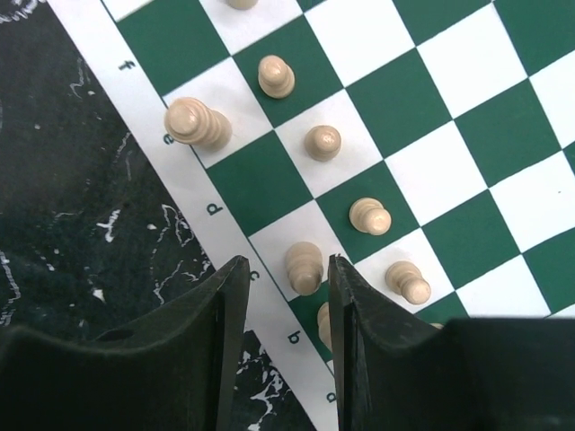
Estimate how far pixel (367, 91) lies from the board at (510, 108) in the physical scene. A rough figure will do.
3 inches
Estimate how far pixel (10, 145) lies from pixel (185, 278) in the physical scene. A rough figure will do.
4 inches
Estimate how far pixel (189, 61) lies from pixel (249, 345) in the physical scene. A rough figure will do.
5 inches
Estimate how far pixel (15, 109) lies from pixel (211, 283) in the physical scene. A rough figure will do.
5 inches
Say the depth of the board at (510, 108). A rough figure will do.
7 inches
Tell me the distance from the viewpoint to pixel (189, 61). A rough figure will do.
7 inches
What is the distance between the camera and pixel (15, 109)? A rough figure will do.
7 inches
